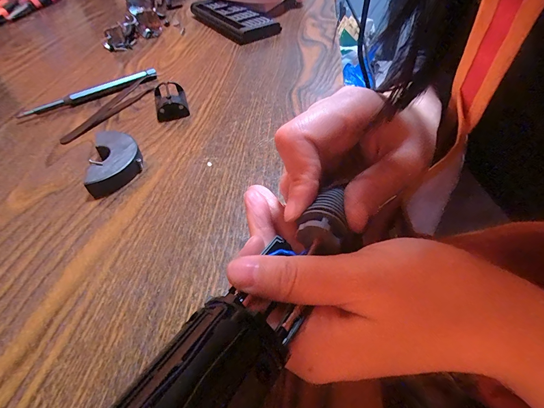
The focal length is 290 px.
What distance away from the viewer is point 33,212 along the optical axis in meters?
0.204

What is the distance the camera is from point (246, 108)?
28.8 cm

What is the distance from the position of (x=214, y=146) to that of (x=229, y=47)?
0.690 feet

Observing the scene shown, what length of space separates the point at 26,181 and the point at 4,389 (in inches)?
6.05

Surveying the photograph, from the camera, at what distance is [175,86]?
0.987ft

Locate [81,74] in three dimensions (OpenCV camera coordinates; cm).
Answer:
(-23.2, -15.9, 35.9)

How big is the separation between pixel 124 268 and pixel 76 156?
0.130m

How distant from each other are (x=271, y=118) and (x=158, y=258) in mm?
165

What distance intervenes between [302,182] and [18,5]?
0.621 metres

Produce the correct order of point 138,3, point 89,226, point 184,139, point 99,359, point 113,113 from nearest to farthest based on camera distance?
point 99,359
point 89,226
point 184,139
point 113,113
point 138,3

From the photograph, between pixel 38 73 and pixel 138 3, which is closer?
pixel 38 73

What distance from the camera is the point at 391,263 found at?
10.4 cm

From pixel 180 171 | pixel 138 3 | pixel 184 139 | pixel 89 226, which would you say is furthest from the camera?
pixel 138 3

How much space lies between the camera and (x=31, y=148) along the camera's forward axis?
25.4 centimetres

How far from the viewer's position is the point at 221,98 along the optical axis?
30.3 cm

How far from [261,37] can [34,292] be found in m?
0.378

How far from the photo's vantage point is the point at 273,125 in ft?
0.879

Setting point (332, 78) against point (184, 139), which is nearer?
point (184, 139)

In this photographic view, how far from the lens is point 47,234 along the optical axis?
0.631 feet

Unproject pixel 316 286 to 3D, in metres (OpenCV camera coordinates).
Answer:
(0.016, 0.030, 0.106)

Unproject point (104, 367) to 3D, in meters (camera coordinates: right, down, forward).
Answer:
(-0.079, 0.077, 0.138)

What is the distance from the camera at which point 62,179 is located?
0.229 m

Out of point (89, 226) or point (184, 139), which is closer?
point (89, 226)
